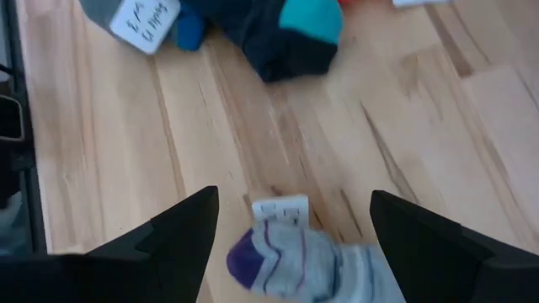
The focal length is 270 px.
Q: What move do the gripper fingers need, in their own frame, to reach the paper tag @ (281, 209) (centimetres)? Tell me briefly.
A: Estimate: 0.4 cm left, 3.8 cm down and 5.4 cm forward.
